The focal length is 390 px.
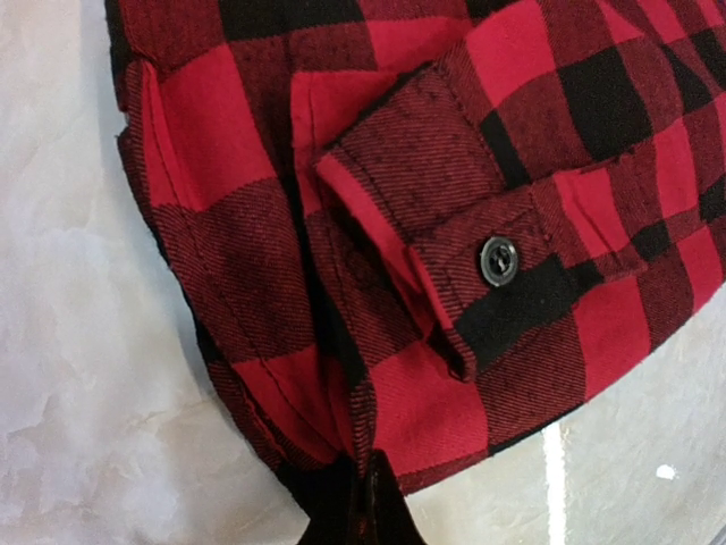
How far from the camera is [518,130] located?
10.0cm

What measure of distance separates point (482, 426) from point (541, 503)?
0.06 metres

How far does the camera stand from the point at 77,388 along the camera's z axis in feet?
0.28

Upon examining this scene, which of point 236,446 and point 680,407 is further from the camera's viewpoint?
point 680,407

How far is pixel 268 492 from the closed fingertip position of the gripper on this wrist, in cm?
2.9

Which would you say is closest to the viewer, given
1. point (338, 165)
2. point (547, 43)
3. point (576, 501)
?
point (338, 165)

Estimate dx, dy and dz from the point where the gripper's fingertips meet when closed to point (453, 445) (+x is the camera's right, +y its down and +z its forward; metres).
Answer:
(0.025, -0.004, 0.003)

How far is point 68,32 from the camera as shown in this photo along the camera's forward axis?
0.09m

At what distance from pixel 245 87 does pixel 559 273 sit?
93 millimetres

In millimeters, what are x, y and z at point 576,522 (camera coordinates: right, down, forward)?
(92, 108, 121)

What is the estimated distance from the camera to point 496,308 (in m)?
0.09

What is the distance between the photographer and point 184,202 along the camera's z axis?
0.275 ft

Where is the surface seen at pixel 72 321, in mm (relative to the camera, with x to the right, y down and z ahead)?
(-80, 15, 86)

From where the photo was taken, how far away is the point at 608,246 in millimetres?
99

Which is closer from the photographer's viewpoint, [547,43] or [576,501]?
[547,43]

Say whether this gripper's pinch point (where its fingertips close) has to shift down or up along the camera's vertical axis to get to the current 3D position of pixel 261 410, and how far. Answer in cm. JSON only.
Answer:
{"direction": "up", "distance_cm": 1.8}

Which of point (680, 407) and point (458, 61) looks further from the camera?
point (680, 407)

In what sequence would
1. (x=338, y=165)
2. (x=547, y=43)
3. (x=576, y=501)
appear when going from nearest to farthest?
(x=338, y=165), (x=547, y=43), (x=576, y=501)

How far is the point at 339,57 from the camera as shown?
94mm

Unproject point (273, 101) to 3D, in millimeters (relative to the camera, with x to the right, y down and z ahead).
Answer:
(-22, -41, 90)

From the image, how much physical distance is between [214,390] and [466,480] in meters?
0.08

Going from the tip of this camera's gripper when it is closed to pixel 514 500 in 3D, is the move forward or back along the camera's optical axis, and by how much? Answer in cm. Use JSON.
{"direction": "forward", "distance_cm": 2.1}

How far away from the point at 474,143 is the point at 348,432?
0.248 feet

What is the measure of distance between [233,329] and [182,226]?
0.088 feet

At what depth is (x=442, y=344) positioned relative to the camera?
0.288 feet

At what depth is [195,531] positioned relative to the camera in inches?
3.54

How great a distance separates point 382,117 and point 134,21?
77 millimetres
